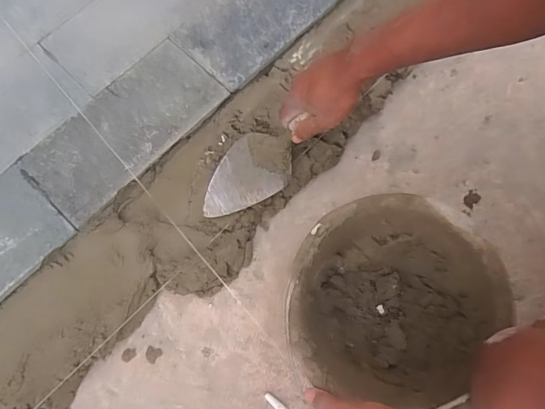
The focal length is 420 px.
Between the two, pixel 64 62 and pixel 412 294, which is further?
pixel 64 62

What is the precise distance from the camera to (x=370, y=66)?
17.93 inches

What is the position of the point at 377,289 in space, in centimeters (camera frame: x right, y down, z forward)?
(15.1, 12.2, 58.9)

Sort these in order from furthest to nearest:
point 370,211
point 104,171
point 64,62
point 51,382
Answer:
point 64,62 > point 104,171 > point 51,382 > point 370,211

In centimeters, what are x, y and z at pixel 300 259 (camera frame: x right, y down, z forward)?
(3.3, 6.4, 47.7)

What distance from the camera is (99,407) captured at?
1.980ft

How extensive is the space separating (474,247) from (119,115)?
0.539m

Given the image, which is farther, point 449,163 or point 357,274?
point 449,163

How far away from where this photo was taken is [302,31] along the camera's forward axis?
698 millimetres

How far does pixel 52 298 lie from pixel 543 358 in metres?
0.595

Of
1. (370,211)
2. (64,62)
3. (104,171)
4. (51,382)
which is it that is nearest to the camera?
(370,211)

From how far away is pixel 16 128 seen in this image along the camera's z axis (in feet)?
2.201

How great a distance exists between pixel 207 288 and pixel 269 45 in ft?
1.307

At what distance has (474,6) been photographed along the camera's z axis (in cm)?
37.9

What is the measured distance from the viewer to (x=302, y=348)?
45.9 centimetres

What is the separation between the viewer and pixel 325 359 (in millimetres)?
526

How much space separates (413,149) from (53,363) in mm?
626

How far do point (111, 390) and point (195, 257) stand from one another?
0.744 ft

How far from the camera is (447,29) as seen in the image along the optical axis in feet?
1.316

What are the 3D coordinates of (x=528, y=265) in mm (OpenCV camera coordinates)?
(399, 96, 632)

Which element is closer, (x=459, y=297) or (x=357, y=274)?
(x=459, y=297)

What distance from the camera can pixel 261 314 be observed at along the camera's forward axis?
2.050ft

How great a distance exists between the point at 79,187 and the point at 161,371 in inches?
11.59
